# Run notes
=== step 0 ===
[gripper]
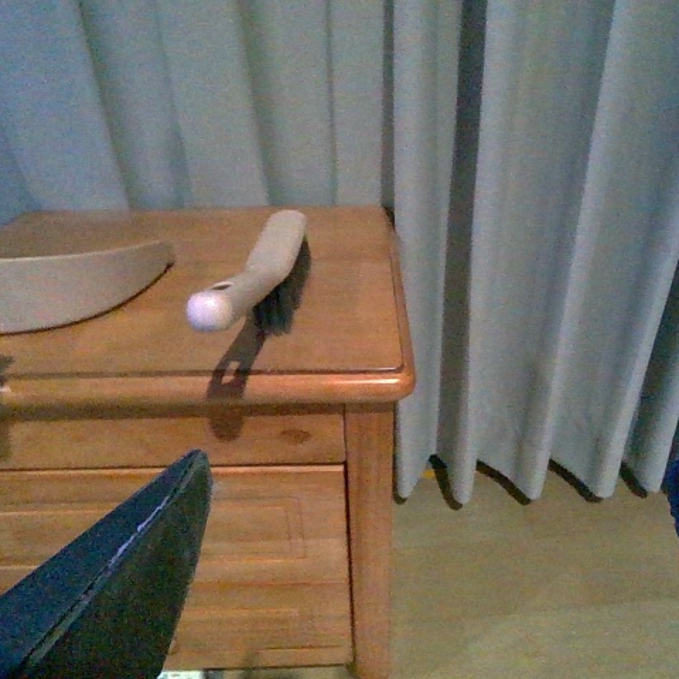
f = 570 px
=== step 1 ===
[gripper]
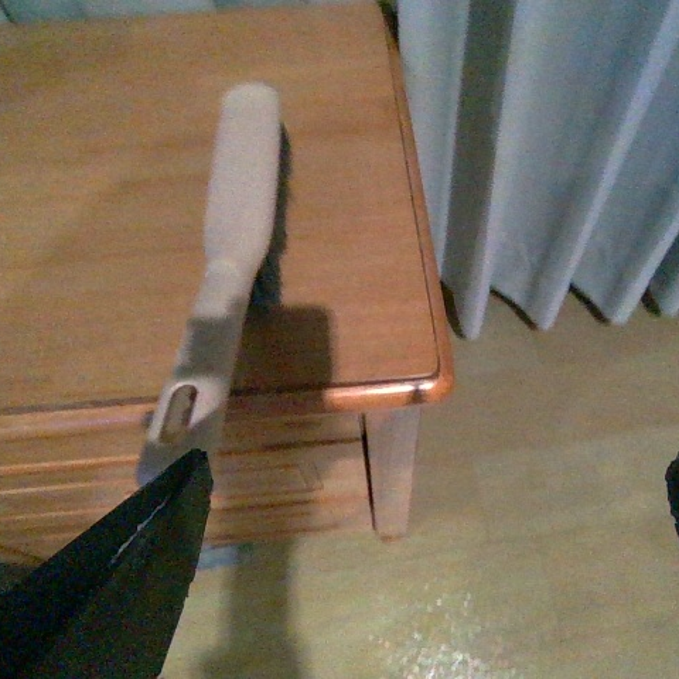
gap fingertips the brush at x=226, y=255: 21.6cm
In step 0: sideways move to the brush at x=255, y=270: left 10.2cm
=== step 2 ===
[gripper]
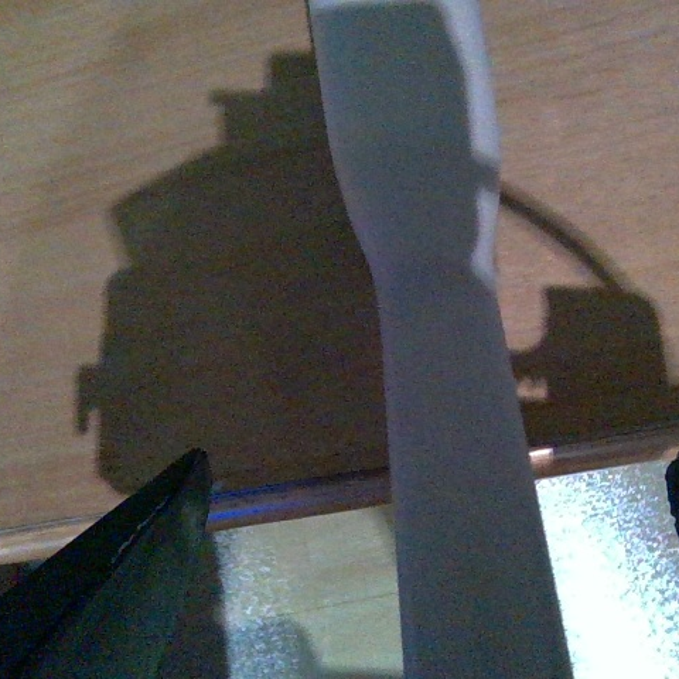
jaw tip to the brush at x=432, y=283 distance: 3.7cm
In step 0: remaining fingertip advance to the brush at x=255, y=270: 29.2cm
